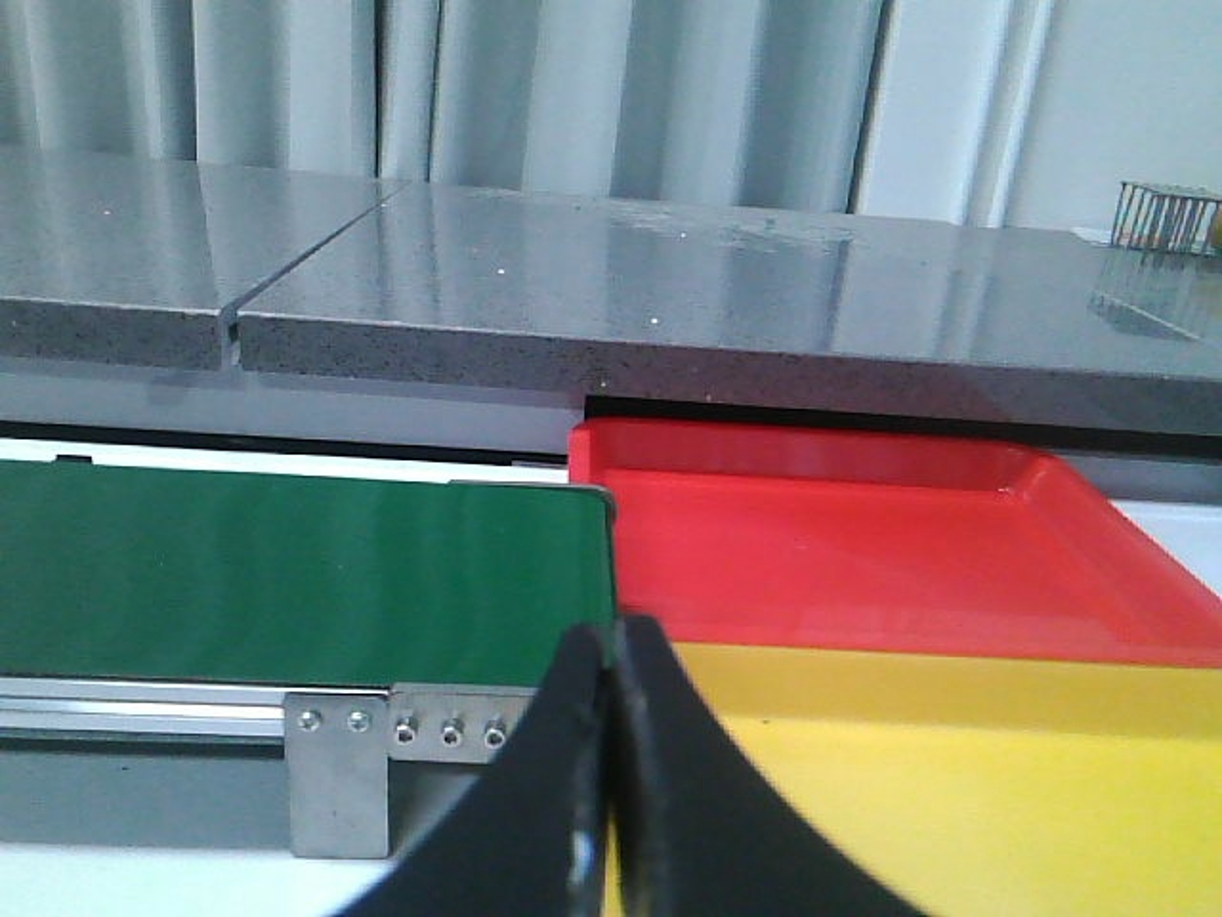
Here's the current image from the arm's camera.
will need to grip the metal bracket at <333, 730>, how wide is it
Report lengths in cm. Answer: 3.2cm
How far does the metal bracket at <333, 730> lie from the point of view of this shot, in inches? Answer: 12.0in
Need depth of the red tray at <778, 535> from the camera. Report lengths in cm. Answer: 56.2cm
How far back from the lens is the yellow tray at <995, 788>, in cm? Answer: 37.7cm
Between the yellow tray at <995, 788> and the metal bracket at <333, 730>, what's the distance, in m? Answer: 0.257m
